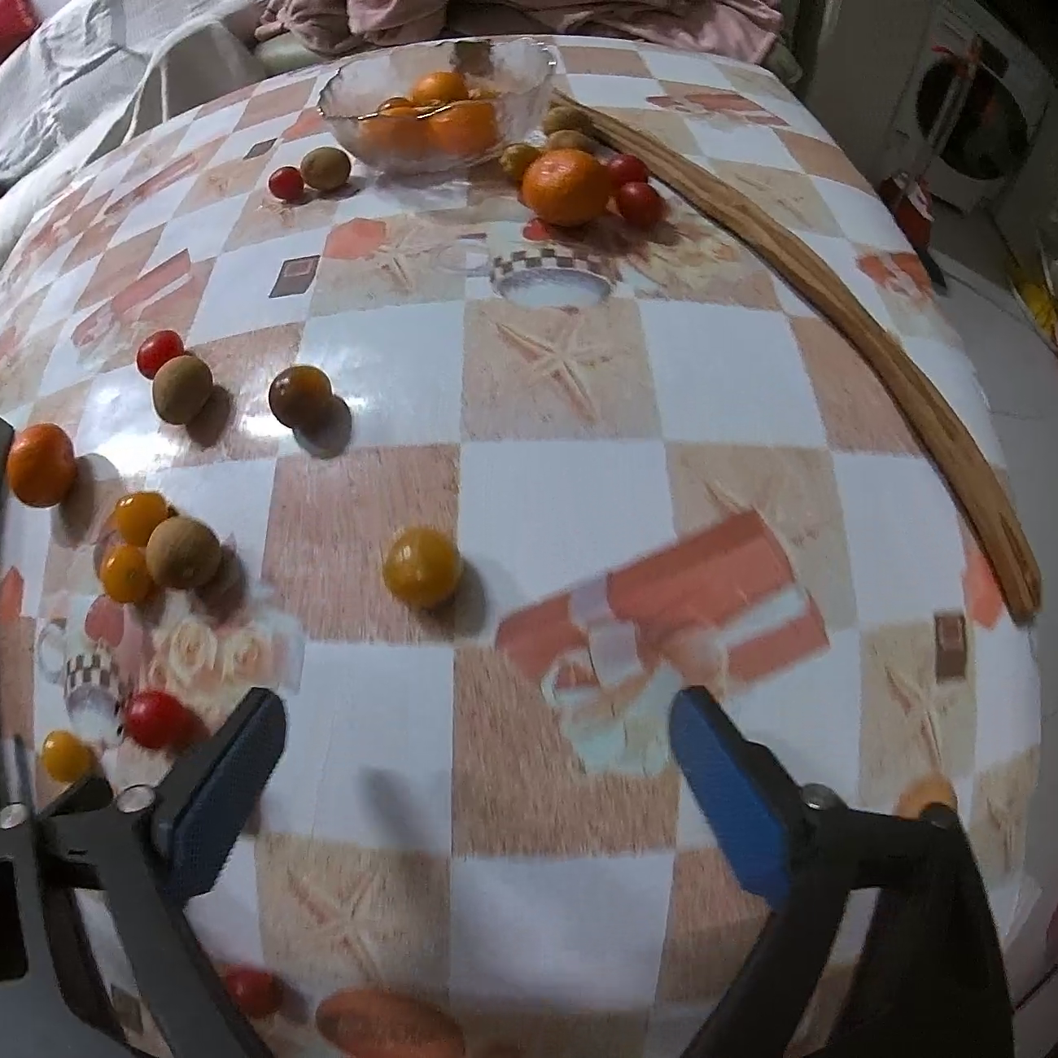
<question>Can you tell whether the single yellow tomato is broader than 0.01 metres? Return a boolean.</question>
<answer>True</answer>
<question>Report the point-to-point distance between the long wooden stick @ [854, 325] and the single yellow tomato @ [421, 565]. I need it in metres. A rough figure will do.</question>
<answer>Around 0.20 metres.</answer>
